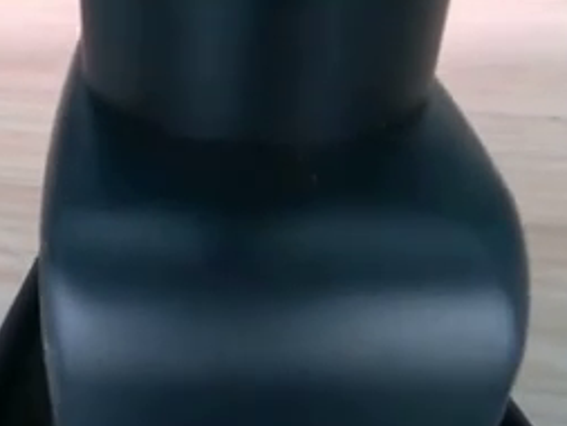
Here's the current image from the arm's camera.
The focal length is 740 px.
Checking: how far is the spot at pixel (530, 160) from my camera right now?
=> I'd say 0.238 m.
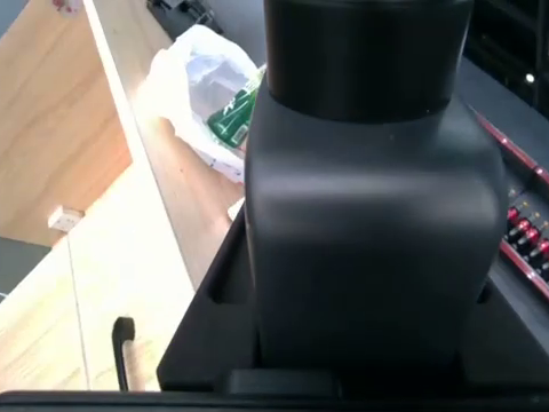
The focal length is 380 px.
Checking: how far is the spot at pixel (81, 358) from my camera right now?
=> I'd say 0.346 m.
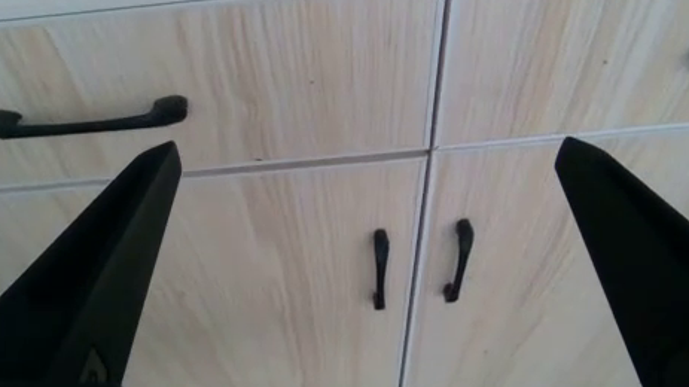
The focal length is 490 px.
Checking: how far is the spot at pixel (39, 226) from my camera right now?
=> I'd say 0.374 m.
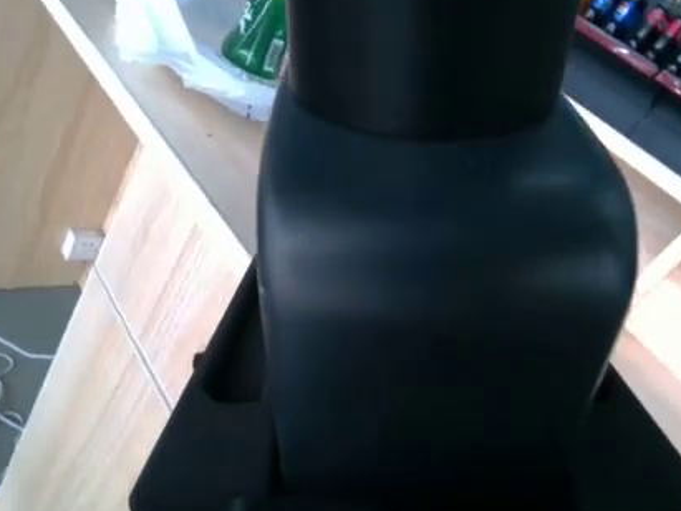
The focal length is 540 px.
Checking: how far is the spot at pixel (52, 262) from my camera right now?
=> I'd say 1.478 m.
